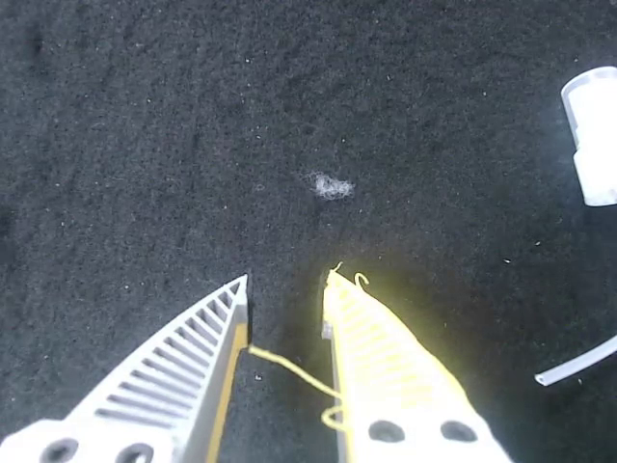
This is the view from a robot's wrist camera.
How far is the spot at pixel column 508, row 214 from me, looking through this camera in millimetres? Answer in a sentence.

I'd estimate 150 mm.

Along the viewing direction, how far away is the spot at pixel column 574, row 93 in millimetres? Tell me briefly.

About 150 mm from the camera.

I'd like the distance from the camera to the spot at pixel column 210, row 212. Give it in millimetres. Tell me briefly.

Maybe 159 mm.

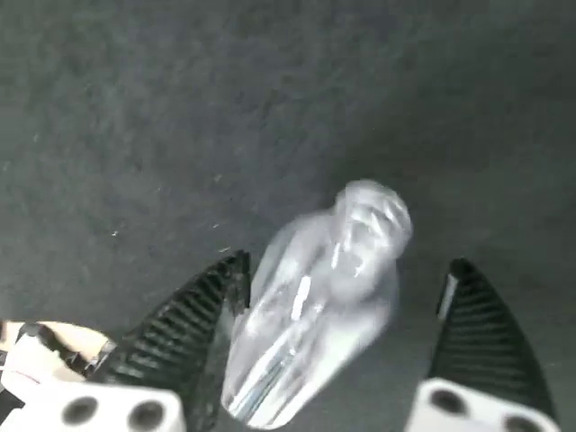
How far is the spot at pixel column 177, row 313 from me, looking through this camera in millimetres? Answer in a sentence.

I'd estimate 102 mm.

Along the viewing direction, how far away is the spot at pixel column 86, row 327 in millimetres? Tell me briefly.

About 222 mm from the camera.

I'd like the distance from the camera to the spot at pixel column 508, row 190. Give it in millimetres. Tell me briefly.

Maybe 115 mm.

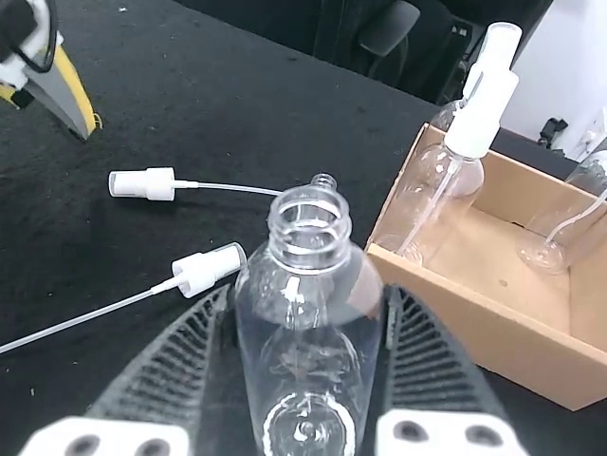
How far is the spot at pixel column 145, row 162 from me, looking through this camera in millimetres? Answer in a sentence.

I'd estimate 341 mm.

Along the viewing direction, how far away is the spot at pixel column 597, row 262 in millimetres? Tell me briefly.

About 313 mm from the camera.

I'd like the distance from the camera to the spot at pixel column 477, row 389. Give it in millimetres. Tell me briefly.

Maybe 85 mm.

